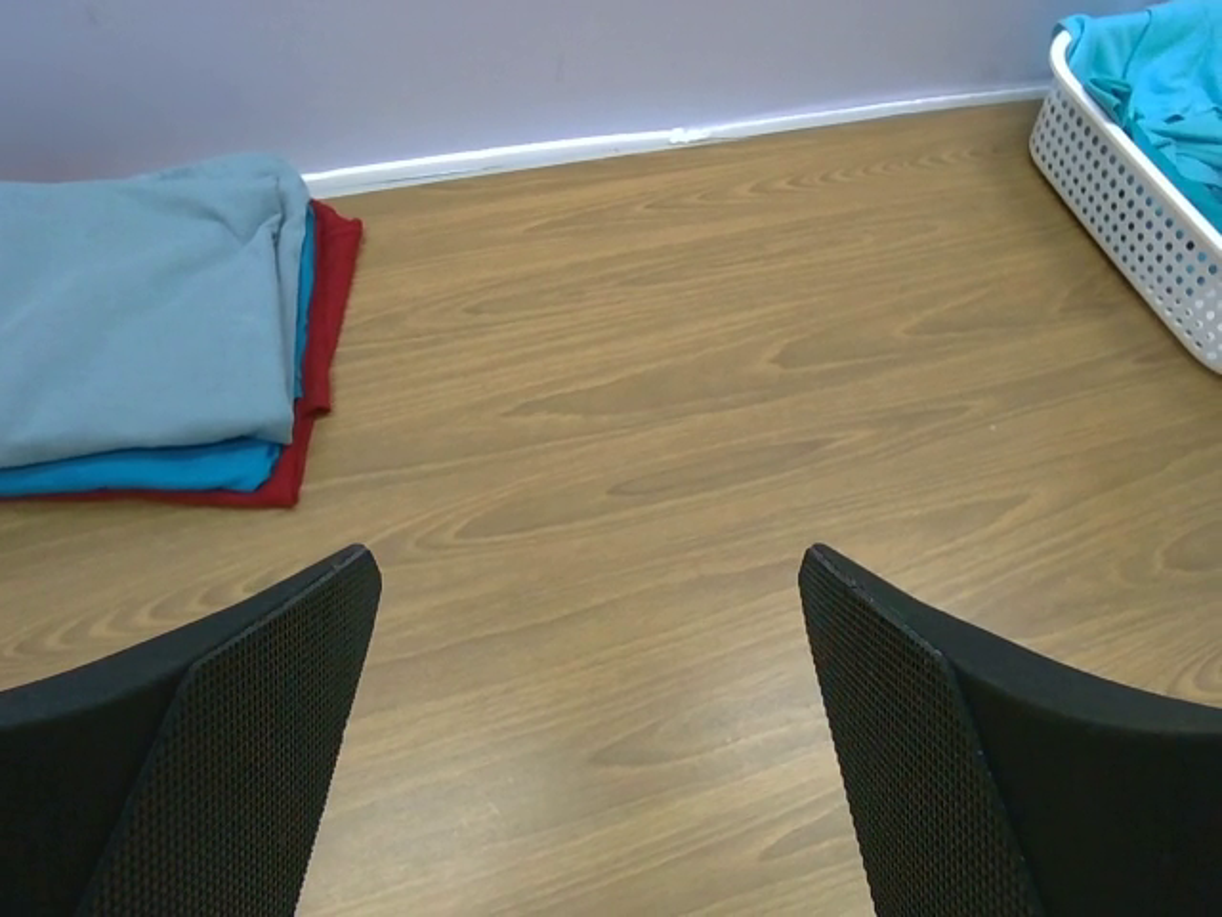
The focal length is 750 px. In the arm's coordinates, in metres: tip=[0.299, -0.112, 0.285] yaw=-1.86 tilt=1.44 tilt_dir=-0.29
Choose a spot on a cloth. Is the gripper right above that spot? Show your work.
Cloth: at (149, 285)
Where the gripper would land: (570, 792)
Offset right in the image ≈ -0.265 m
Offset up in the image ≈ 0.269 m
Image right, in the arm's axes = (cos(yaw), sin(yaw)) = (cos(-1.86), sin(-1.86)) = (-0.285, -0.958)
Image up, in the arm's axes = (-sin(yaw), cos(yaw)) = (0.958, -0.285)
Move = offset right × image right + offset up × image up = -0.265 × (-0.285, -0.958) + 0.269 × (0.958, -0.285) = (0.333, 0.177) m
Goal = tip + move = (0.299, -0.112) + (0.333, 0.177) = (0.632, 0.065) m
Distance to move = √(0.333² + 0.177²) = 0.377 m
Lined up (within 0.02 m)? 0.377 ≥ 0.02, so no
